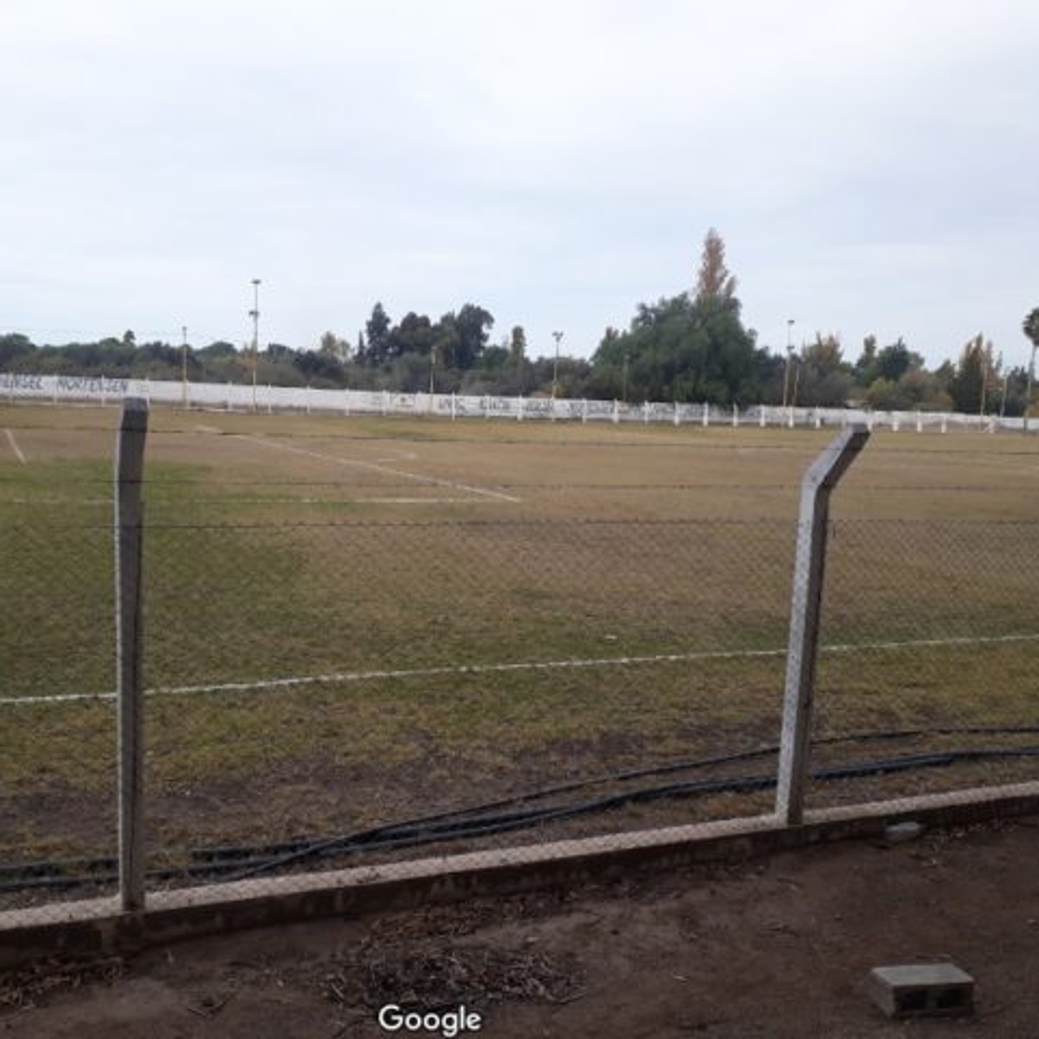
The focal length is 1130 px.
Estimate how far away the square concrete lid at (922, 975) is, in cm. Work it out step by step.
Edges: (871, 977), (966, 972)
Real size: about 29.9 cm
Size in pixels = sqrt((966 - 871)^2 + (977 - 972)^2) = 95 px
Depth = focal length * real size / size in pixels = 1130 * 29.9 / 95 = 355.7 cm
